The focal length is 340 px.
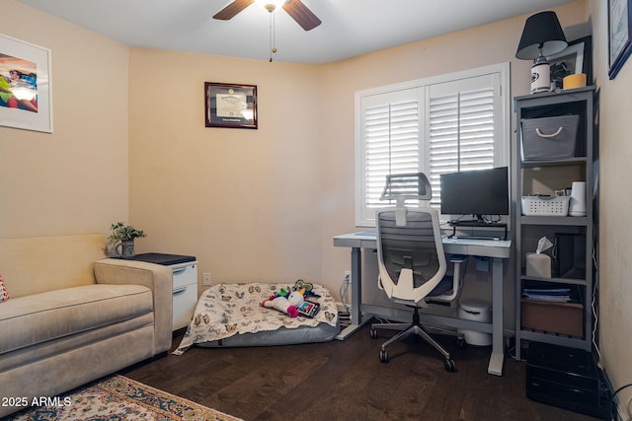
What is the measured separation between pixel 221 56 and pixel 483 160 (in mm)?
2649

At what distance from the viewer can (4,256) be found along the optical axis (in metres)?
2.30

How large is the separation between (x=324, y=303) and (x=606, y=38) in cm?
268

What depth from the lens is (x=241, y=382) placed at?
2100 millimetres

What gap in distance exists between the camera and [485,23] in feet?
9.12

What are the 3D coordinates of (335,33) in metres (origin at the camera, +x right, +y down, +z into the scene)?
(0.17, -1.53, 2.96)

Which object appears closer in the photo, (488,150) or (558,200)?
(558,200)

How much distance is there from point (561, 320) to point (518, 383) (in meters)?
0.53

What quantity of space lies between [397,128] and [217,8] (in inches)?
70.2

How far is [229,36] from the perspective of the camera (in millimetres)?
3047

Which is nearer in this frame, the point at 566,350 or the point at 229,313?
the point at 566,350

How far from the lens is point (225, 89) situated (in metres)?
3.46

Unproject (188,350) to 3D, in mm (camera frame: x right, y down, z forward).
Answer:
(-954, 1047, 2570)

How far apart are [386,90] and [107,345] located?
2.99 metres

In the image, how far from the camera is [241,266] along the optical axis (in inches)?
139

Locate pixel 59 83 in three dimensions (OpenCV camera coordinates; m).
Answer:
(-2.08, -1.04, 2.80)

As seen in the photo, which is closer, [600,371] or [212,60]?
[600,371]

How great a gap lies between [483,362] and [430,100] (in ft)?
6.96

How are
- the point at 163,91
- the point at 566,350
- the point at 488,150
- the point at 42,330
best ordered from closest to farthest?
the point at 42,330
the point at 566,350
the point at 488,150
the point at 163,91

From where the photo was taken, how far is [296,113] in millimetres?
3619

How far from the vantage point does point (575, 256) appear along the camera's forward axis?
238 cm

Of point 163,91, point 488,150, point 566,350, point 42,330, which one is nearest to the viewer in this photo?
point 42,330

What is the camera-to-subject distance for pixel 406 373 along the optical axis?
220 centimetres
